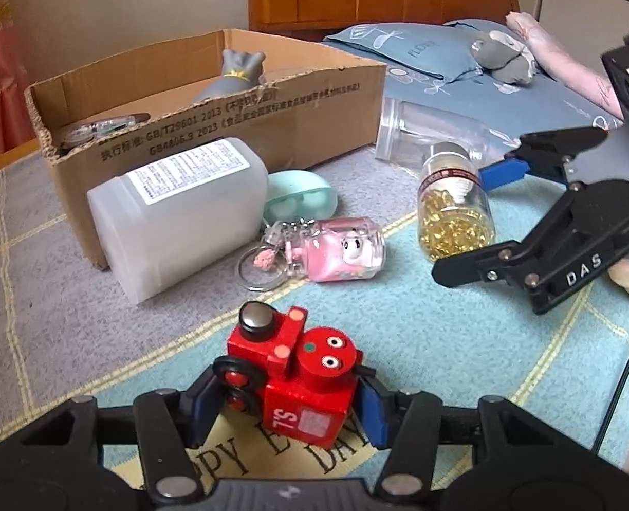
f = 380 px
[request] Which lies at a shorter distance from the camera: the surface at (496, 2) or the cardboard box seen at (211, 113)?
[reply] cardboard box seen at (211, 113)
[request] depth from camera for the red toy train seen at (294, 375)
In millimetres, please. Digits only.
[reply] 122
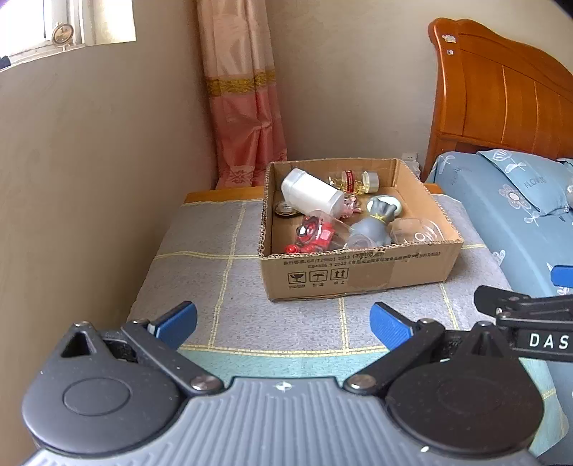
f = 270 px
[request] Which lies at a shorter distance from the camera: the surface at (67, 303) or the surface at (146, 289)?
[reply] surface at (67, 303)
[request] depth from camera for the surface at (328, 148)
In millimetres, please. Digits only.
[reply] 1175
